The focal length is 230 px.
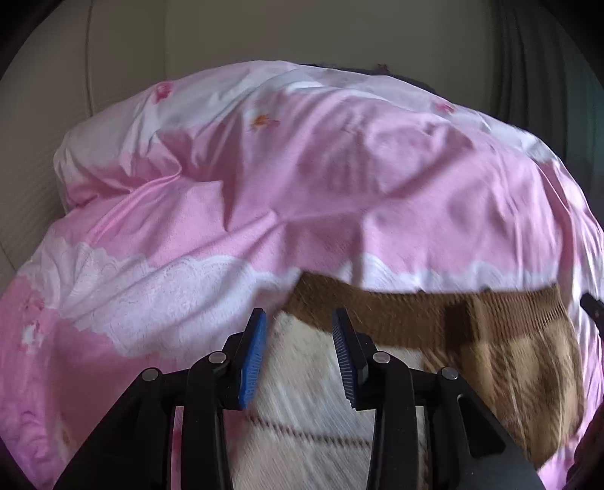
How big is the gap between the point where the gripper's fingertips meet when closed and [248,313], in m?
0.09

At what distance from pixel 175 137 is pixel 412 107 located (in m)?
0.41

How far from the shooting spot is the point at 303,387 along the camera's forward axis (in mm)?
135

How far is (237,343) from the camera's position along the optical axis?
90 millimetres

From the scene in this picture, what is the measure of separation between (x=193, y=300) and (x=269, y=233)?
11.5 cm

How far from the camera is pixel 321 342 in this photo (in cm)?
16.1

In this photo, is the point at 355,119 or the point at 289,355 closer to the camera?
the point at 289,355

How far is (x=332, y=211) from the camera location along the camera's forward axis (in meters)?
0.26

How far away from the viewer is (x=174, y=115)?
320mm

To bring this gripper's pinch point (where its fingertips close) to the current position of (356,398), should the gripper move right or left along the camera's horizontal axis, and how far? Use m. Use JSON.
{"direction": "right", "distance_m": 0.020}

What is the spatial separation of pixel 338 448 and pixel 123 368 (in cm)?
19.3

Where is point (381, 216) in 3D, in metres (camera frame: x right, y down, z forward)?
(0.084, -0.039, 0.225)

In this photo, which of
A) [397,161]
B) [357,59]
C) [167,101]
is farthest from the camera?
[357,59]

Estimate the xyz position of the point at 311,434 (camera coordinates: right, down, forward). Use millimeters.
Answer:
(8, 113, 113)

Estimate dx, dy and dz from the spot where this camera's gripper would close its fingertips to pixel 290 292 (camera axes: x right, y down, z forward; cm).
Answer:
(-0.7, -0.2, 6.9)

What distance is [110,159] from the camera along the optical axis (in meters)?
0.31

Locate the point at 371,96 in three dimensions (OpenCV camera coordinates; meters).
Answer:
(0.111, -0.243, 0.283)

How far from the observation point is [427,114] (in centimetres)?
27.2

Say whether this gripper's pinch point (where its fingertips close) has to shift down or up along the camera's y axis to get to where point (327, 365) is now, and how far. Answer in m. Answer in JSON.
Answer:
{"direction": "down", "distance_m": 0.042}

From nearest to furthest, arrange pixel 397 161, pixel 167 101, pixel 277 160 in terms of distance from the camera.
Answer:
pixel 397 161 → pixel 277 160 → pixel 167 101

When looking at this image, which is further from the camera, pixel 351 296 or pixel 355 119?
pixel 355 119

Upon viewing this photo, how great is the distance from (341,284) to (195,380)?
155 mm

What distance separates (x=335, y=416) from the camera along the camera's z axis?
12.2 centimetres

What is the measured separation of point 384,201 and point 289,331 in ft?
0.56

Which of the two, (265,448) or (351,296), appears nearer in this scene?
(265,448)

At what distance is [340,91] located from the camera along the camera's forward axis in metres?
0.27

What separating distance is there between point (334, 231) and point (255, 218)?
0.351 ft
